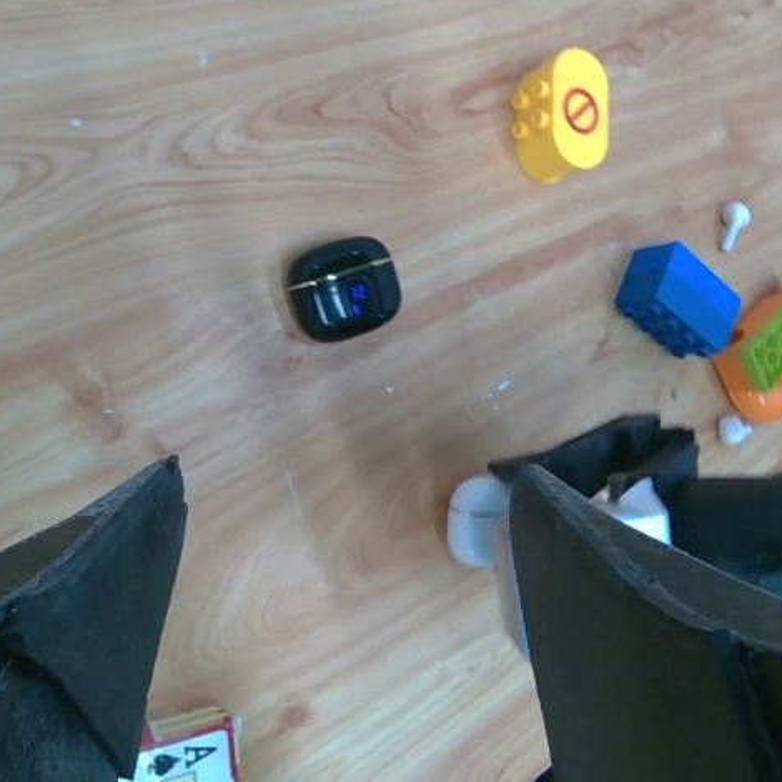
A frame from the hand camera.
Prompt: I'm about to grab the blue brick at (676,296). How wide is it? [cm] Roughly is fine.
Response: Maybe 5 centimeters.

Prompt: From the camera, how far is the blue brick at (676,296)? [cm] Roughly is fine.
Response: Estimated at 41 centimeters.

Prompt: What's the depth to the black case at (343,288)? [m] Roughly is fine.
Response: Looks like 0.32 meters.

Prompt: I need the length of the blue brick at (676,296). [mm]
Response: 77 millimeters, roughly.

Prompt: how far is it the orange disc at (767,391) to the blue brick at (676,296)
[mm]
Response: It comes to 108 millimeters.

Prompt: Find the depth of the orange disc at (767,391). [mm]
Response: About 454 millimeters.

